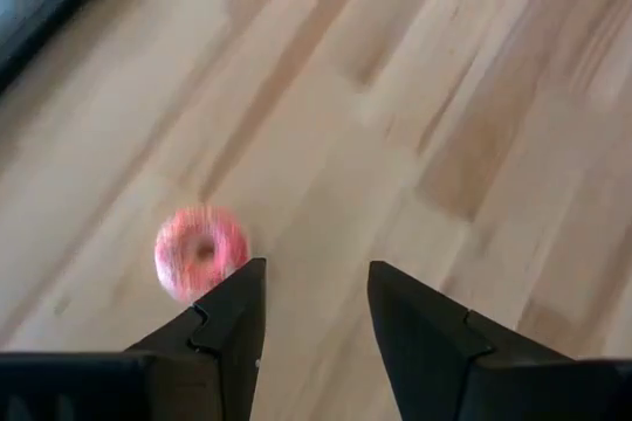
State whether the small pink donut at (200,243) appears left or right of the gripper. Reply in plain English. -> From the hand's current position, the small pink donut at (200,243) is to the left.
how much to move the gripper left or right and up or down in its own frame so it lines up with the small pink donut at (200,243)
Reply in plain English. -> Aligning the claw with the small pink donut at (200,243) in the gripper's own frame takes 6.0 cm left and 3.2 cm down.
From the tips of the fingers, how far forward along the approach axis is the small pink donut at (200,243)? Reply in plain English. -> Ignoring sideways offset, the small pink donut at (200,243) is ahead of the fingertips along the gripper's axis by 9.5 cm.
